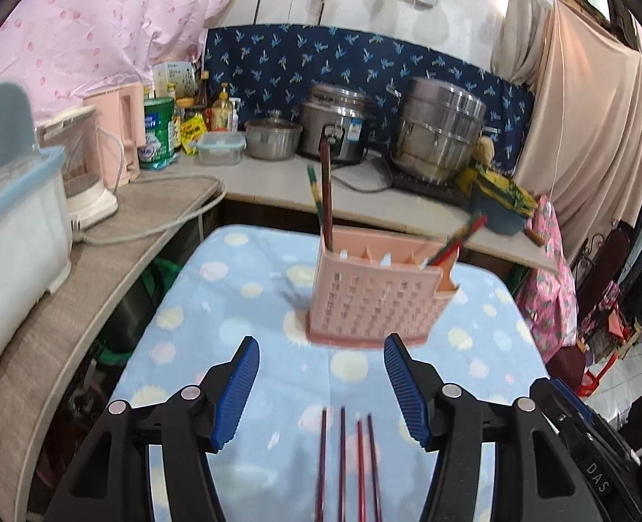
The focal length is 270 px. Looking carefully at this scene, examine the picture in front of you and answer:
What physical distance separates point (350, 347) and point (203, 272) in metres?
0.27

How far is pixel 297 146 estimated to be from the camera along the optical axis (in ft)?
2.71

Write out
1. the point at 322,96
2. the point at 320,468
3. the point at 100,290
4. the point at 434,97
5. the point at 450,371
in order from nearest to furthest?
the point at 320,468 < the point at 100,290 < the point at 450,371 < the point at 434,97 < the point at 322,96

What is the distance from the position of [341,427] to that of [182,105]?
3.515ft

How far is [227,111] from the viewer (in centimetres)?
83.6

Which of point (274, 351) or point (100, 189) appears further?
point (100, 189)

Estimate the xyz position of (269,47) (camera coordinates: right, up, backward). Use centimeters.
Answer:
(-20.7, 86.3, -81.6)

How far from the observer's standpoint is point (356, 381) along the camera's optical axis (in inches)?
12.25

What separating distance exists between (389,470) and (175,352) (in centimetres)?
29.6

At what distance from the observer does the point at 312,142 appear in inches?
31.74

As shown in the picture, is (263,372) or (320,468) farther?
(263,372)

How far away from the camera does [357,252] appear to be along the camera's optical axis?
333 millimetres

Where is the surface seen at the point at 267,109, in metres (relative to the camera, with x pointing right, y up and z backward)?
(-0.233, 0.658, -1.018)

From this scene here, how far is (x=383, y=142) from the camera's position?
41.52 inches

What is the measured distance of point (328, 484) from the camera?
0.20 metres

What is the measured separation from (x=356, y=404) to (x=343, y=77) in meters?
1.08

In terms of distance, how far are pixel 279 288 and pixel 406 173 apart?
1.911 feet

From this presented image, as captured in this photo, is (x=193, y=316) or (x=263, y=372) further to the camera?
(x=193, y=316)

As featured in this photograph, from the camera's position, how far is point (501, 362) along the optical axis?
1.155 feet

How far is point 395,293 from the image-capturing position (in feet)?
0.97

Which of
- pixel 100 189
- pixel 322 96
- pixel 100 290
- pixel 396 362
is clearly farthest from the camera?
pixel 322 96

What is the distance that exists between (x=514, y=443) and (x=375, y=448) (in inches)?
9.79

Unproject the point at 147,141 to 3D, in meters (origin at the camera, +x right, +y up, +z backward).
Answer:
(-0.478, 0.335, -0.573)
